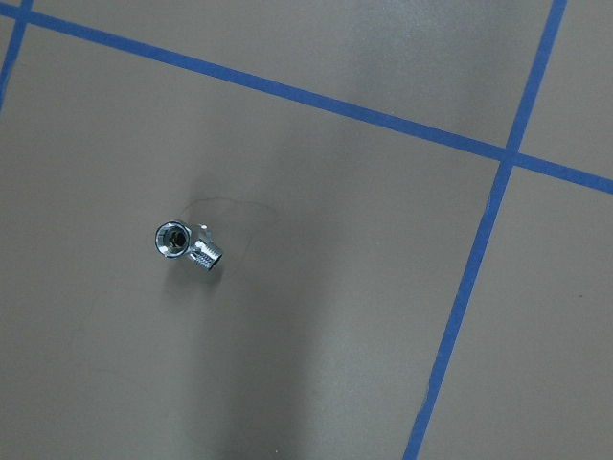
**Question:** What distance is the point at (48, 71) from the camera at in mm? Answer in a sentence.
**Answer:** The point at (48, 71) appears at a camera distance of 356 millimeters.

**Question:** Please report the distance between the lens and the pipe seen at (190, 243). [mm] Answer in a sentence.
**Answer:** From where the picture was taken, the pipe seen at (190, 243) is about 299 millimeters away.

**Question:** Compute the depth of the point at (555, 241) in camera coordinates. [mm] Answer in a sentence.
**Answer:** The depth of the point at (555, 241) is 333 millimeters.

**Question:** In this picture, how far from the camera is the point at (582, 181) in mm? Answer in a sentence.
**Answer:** The image puts the point at (582, 181) at a depth of 331 millimeters.

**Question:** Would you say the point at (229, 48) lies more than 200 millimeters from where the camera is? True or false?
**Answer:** true

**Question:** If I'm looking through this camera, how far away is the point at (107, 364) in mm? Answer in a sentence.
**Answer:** The depth of the point at (107, 364) is 358 millimeters.

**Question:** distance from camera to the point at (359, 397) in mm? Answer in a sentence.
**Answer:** The point at (359, 397) has a depth from the camera of 345 millimeters.

